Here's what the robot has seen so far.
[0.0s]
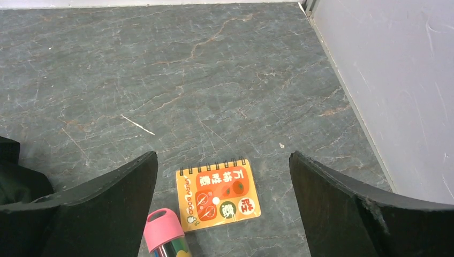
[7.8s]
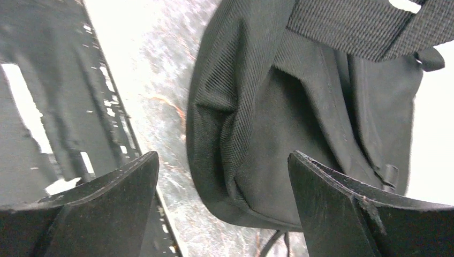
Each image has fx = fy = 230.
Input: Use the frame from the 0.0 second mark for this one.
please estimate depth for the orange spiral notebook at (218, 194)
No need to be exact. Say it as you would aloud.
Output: Thirty-one centimetres
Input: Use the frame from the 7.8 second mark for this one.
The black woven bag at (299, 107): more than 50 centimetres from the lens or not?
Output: No
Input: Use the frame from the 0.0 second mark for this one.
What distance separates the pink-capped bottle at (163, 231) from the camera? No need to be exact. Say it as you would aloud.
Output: Twenty-six centimetres
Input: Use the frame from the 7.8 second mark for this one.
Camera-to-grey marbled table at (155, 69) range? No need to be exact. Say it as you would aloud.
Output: Twenty-three centimetres
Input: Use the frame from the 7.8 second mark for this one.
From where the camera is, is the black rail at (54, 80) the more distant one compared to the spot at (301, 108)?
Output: No
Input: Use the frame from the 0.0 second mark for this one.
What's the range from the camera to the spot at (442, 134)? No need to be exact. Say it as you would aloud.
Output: Thirty centimetres
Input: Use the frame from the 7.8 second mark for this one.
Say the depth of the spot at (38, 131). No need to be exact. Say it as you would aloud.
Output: Seventeen centimetres
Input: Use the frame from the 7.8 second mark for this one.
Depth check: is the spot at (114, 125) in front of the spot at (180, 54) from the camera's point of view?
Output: Yes
